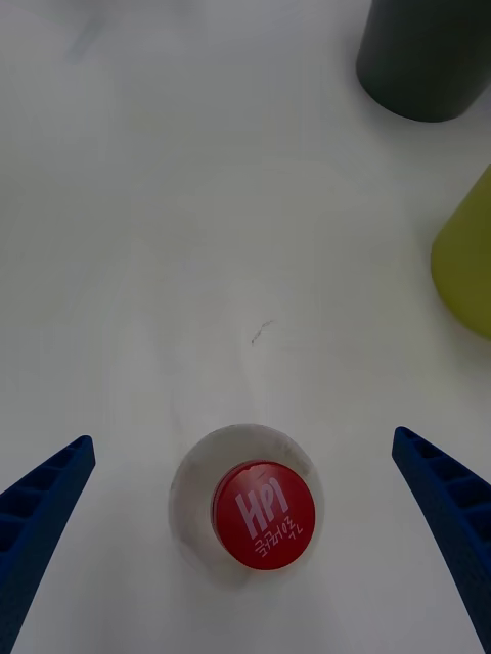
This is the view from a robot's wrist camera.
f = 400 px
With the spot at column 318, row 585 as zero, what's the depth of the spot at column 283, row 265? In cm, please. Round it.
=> about 9 cm
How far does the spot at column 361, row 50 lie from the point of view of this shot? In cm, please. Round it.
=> about 47 cm
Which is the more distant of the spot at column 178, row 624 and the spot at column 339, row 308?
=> the spot at column 339, row 308
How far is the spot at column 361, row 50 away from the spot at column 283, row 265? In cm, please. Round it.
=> about 30 cm
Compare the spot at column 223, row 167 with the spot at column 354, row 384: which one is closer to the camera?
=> the spot at column 354, row 384
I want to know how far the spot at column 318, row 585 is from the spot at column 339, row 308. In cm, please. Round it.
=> about 22 cm
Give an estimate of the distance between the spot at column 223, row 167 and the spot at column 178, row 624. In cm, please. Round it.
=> about 39 cm
